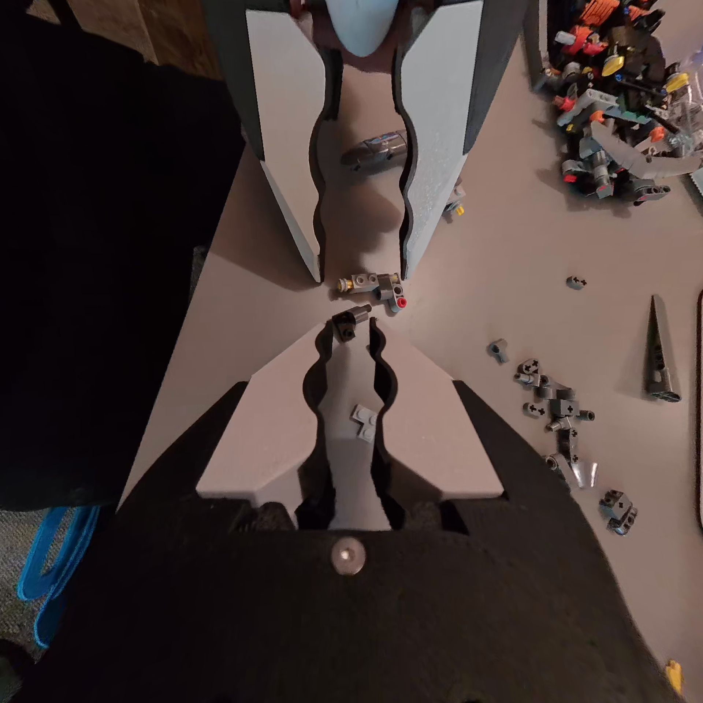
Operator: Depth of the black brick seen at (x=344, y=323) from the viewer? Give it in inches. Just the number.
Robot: 6.7
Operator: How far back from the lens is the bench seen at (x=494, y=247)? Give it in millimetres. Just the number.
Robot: 210
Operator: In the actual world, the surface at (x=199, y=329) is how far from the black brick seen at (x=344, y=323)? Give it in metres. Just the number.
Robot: 0.077
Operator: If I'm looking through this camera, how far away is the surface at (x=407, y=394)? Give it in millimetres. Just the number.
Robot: 89
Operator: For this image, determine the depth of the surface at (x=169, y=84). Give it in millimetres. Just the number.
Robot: 317
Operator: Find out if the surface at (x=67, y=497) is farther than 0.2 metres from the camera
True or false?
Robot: true
